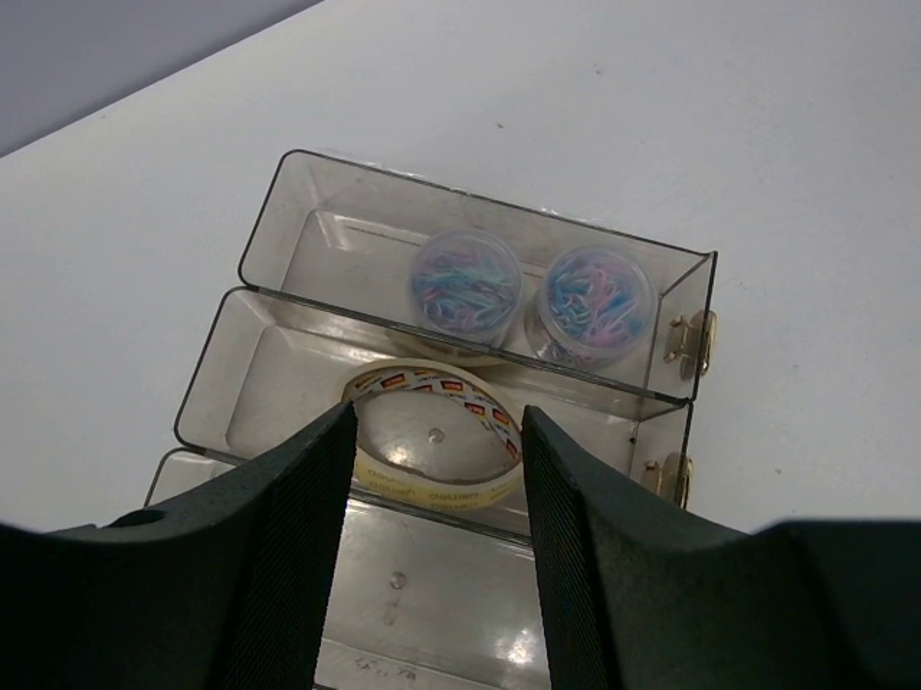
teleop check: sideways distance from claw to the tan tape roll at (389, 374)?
0.032 metres to the left

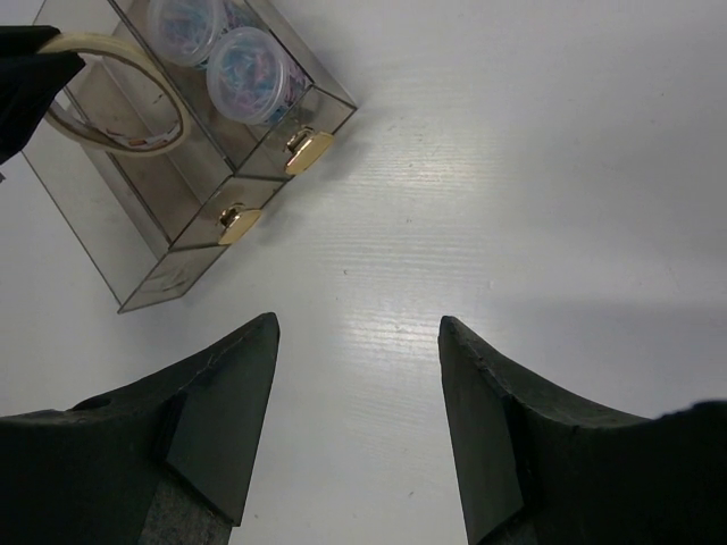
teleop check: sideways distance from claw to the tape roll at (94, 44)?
0.174 metres to the left

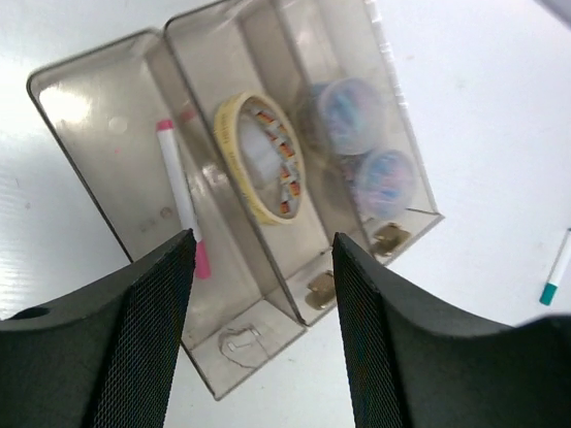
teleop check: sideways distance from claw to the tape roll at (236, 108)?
0.024 metres to the left

